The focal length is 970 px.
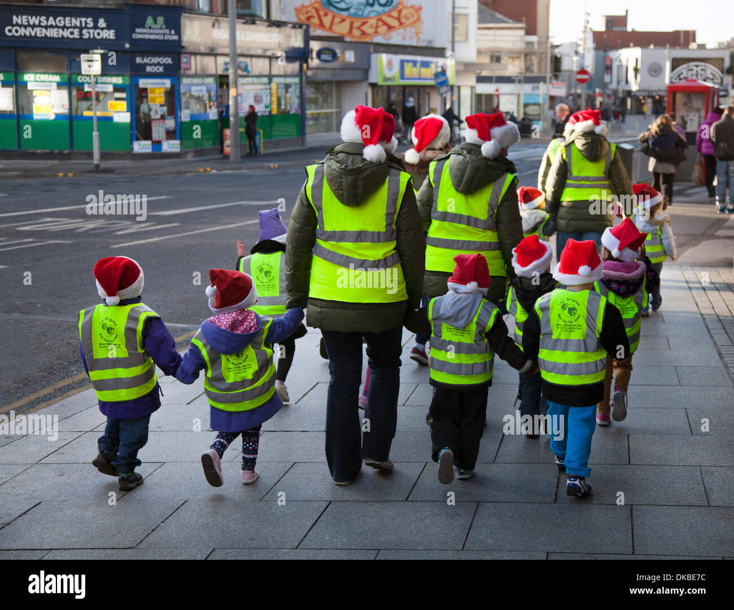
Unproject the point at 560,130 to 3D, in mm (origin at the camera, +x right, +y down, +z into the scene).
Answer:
(2754, -2485, 13789)

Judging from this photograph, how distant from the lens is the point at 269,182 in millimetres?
24750

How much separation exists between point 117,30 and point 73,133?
348 cm

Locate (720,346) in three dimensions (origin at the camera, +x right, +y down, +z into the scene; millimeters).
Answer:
(2890, 342, 7922)

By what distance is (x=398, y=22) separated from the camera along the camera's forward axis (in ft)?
185

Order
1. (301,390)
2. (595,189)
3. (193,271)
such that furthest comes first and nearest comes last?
(193,271)
(595,189)
(301,390)

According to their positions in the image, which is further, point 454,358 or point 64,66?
point 64,66

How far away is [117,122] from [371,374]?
89.9 feet

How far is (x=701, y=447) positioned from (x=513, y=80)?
68776 millimetres

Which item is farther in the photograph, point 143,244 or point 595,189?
point 143,244

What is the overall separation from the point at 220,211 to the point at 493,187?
1276 cm

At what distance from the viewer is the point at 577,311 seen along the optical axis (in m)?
4.98

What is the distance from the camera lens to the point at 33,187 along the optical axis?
22922 mm

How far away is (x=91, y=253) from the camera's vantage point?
12984 mm

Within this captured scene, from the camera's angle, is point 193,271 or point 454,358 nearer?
point 454,358

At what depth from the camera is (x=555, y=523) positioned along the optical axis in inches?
178

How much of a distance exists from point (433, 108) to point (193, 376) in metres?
54.0

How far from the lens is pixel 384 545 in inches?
170

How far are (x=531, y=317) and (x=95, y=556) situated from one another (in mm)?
2450

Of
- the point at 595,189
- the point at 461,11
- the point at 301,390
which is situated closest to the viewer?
the point at 301,390

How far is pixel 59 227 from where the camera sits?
15.4 metres

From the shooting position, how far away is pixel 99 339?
5.07m

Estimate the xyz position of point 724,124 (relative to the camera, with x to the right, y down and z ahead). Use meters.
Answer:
(6.17, -3.11, 16.69)
